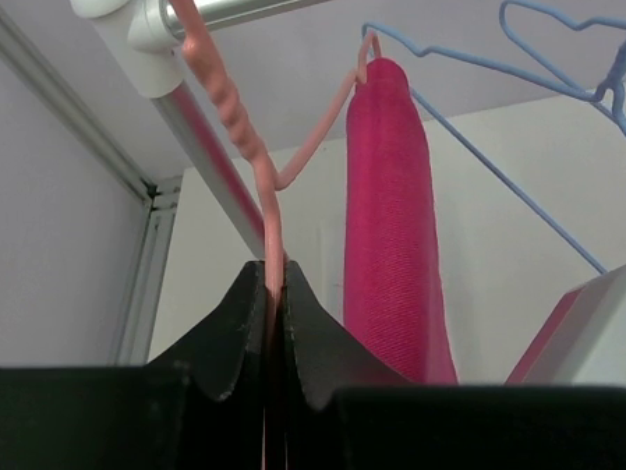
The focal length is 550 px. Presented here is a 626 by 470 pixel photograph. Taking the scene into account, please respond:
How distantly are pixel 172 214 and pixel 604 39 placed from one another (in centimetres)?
61.7

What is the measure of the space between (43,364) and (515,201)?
0.590 m

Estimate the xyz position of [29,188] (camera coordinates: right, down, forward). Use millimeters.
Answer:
(-350, -56, 643)

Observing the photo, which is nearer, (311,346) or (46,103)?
(311,346)

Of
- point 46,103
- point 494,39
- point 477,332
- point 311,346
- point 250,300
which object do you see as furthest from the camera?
point 46,103

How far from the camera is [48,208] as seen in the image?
669 millimetres

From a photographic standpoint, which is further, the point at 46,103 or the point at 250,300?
the point at 46,103

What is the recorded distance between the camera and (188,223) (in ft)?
2.586

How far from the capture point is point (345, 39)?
64.2 centimetres

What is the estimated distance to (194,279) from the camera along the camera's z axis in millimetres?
732

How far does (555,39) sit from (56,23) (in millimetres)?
591

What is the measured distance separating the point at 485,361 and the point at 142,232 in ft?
1.743

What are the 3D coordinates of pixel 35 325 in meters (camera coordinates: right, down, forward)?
(-0.331, 0.109, 0.629)

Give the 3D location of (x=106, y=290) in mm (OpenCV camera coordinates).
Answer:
(-296, 80, 763)

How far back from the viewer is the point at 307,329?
0.316 ft

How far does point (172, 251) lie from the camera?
2.529ft

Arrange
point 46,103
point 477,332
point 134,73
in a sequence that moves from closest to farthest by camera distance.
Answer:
point 134,73
point 477,332
point 46,103

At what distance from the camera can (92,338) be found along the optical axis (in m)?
0.722

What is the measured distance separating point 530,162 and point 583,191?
70mm

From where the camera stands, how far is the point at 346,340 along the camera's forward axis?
0.301 ft

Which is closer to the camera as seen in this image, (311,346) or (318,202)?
(311,346)

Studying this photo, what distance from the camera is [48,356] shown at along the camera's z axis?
0.644 m

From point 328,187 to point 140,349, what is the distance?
0.332 metres
